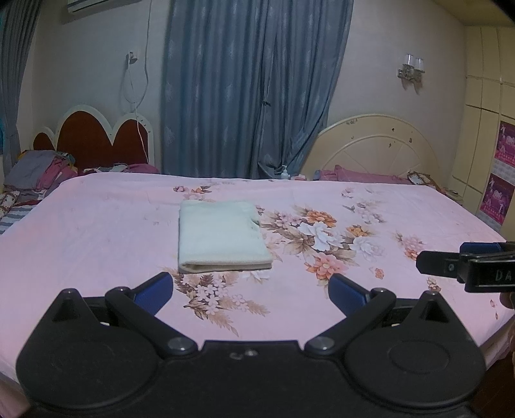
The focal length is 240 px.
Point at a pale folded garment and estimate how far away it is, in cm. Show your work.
Position in the image: (222, 236)
Endpoints: (178, 237), (261, 233)
Span in the image = √((261 − 178)² + (237 − 233)²) = 83 px
Actual span ≈ 18.3 cm
Depth = focal length × actual span / span in the image = 240 × 18.3 / 83 = 52.9 cm
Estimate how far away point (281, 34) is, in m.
1.483
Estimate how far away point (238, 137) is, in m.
1.844
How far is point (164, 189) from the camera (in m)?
0.750
